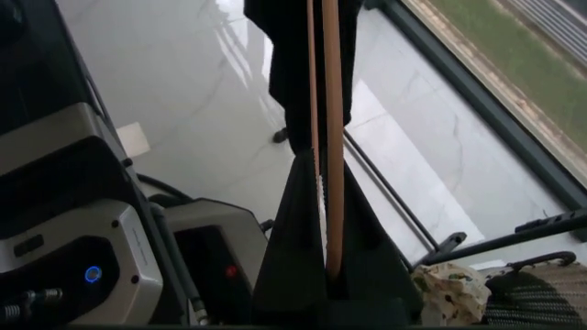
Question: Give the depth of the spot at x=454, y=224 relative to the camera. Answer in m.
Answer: roughly 1.169 metres

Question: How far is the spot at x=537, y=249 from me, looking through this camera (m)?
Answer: roughly 1.161 metres

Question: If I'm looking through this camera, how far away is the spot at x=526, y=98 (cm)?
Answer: roughly 126.4 centimetres

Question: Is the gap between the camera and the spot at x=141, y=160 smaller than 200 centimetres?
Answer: yes

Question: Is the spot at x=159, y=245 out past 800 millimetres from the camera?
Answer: no

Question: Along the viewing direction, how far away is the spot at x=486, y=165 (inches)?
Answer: roughly 50.9 inches

